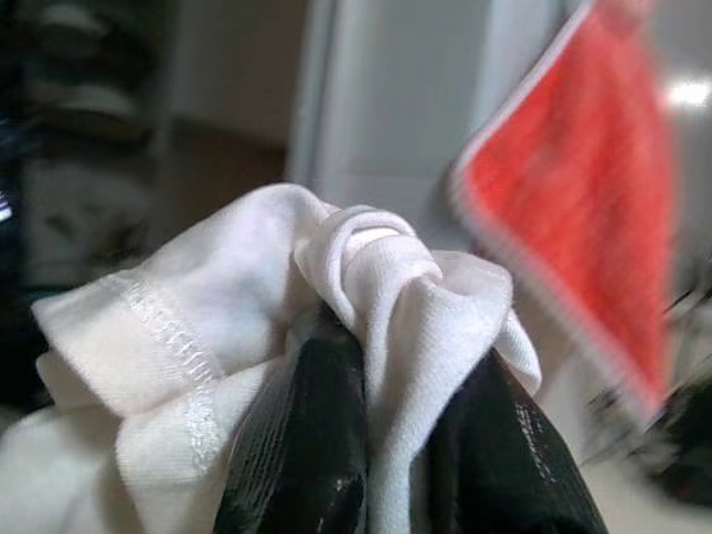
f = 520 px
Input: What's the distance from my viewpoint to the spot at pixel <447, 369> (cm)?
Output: 6.3 centimeters.
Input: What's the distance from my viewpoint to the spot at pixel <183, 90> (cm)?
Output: 81.8 centimeters.
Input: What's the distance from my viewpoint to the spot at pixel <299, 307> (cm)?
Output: 10.6 centimeters.
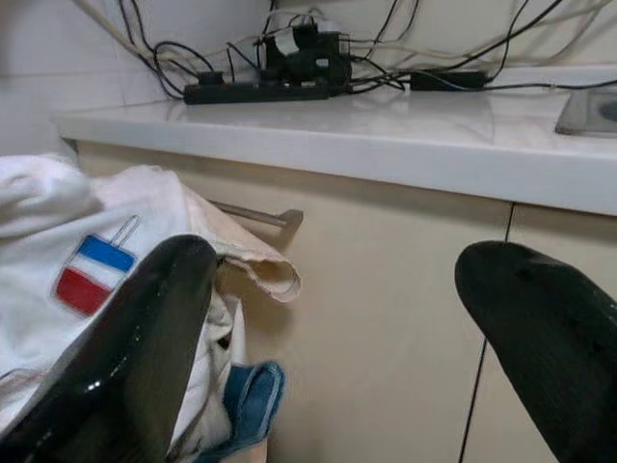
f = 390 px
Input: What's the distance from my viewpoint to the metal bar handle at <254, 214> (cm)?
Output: 38.3 centimeters.
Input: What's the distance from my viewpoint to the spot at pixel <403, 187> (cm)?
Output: 29.8 centimeters.
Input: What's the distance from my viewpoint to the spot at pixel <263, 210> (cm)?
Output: 40.4 centimeters.
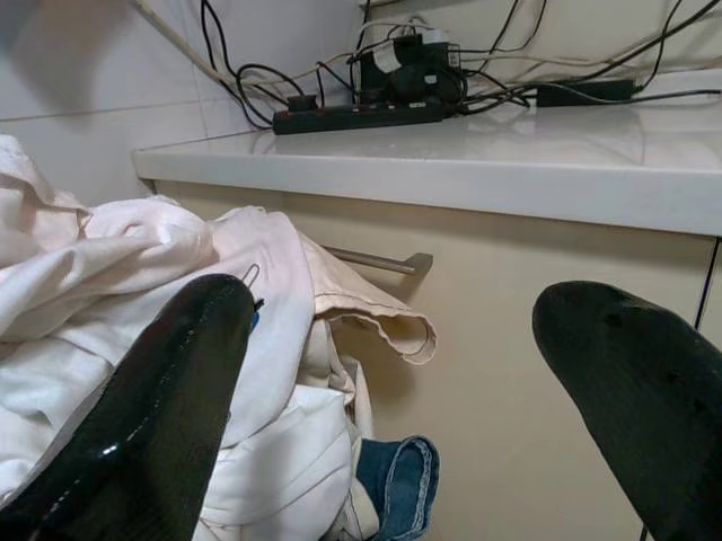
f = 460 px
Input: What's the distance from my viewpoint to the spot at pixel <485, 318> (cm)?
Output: 33.9 centimeters.
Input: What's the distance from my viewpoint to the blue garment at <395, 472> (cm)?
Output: 22.4 centimeters.
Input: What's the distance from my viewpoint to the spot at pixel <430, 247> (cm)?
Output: 35.5 centimeters.
